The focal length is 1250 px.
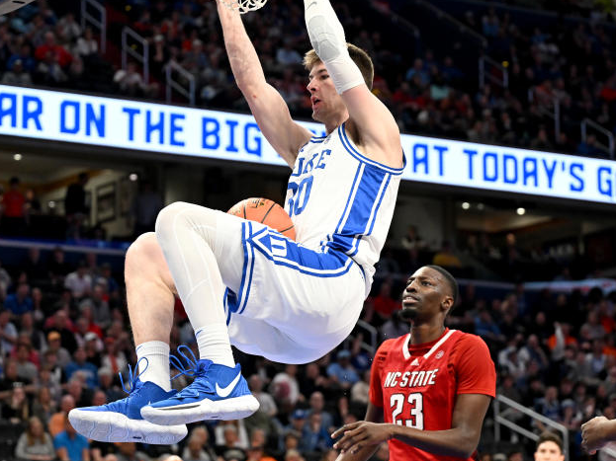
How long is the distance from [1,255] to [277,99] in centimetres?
1499

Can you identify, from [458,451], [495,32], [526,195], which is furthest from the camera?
[495,32]

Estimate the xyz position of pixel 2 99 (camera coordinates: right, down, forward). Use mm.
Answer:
(-4040, -1741, 16648)

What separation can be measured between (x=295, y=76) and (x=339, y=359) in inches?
275

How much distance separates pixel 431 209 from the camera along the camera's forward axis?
98.4 ft

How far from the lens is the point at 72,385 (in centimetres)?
1420

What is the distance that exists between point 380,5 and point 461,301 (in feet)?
26.4

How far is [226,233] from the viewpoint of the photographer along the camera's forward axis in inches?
199

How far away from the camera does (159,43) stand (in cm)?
2209

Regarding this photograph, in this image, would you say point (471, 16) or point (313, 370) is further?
point (471, 16)

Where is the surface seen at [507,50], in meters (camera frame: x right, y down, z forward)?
(4.65, -4.19, 28.89)

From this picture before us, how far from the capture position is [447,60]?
2754 centimetres

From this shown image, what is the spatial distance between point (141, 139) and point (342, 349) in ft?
15.1

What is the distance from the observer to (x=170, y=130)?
18.2m

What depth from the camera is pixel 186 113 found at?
1832 cm

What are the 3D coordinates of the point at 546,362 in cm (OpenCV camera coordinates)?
(390, 217, 2038)

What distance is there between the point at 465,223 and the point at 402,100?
9193mm

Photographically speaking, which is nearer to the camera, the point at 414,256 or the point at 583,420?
the point at 583,420

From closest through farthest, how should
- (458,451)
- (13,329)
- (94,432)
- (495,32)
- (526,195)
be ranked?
1. (94,432)
2. (458,451)
3. (13,329)
4. (526,195)
5. (495,32)

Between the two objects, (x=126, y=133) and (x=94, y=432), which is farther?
(x=126, y=133)

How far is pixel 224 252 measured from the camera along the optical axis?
506 cm

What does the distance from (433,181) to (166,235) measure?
15299 mm

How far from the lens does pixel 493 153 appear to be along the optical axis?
20.9 m
